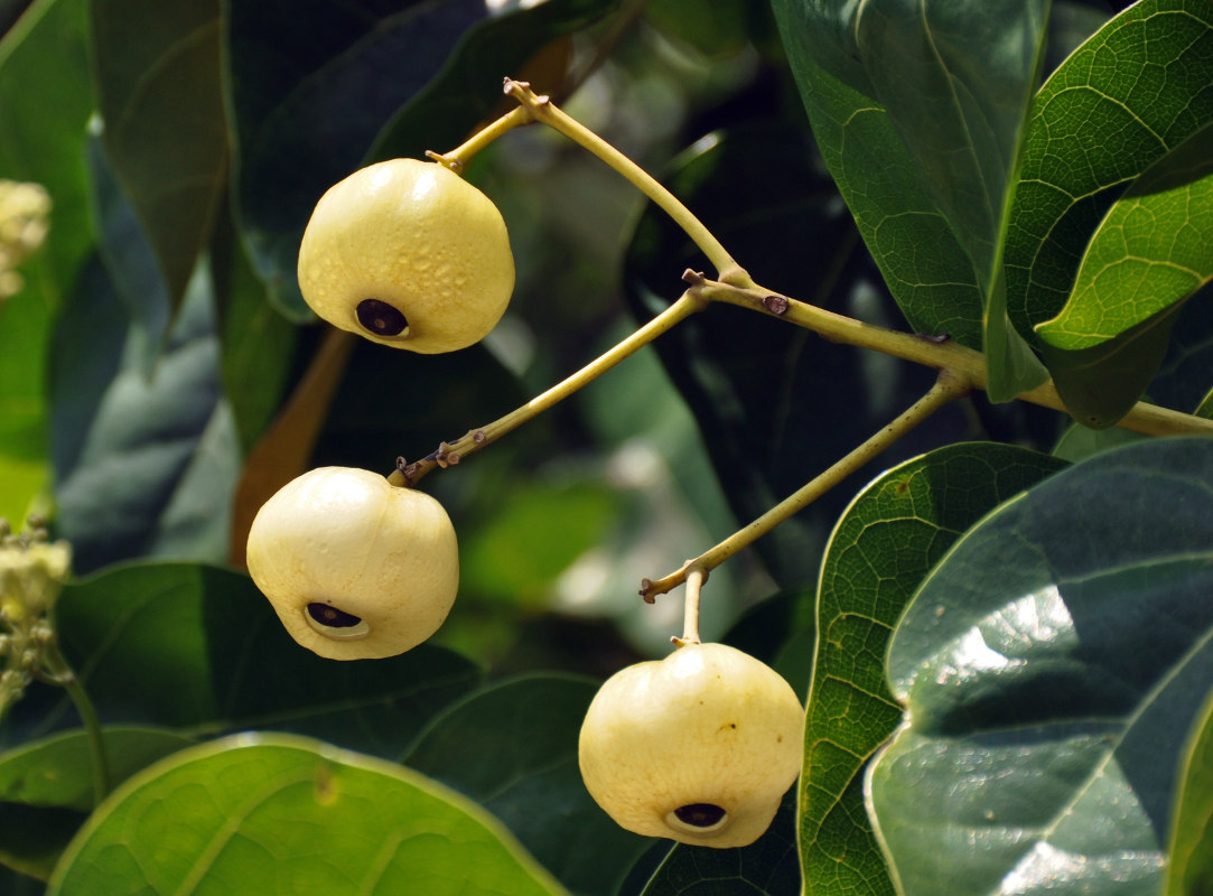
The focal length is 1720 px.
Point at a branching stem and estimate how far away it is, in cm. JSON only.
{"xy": [818, 484], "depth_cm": 27.2}
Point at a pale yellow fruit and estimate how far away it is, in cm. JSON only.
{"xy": [694, 746], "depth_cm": 26.4}
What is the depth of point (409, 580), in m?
0.274
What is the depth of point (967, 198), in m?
0.257
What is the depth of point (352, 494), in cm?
27.3
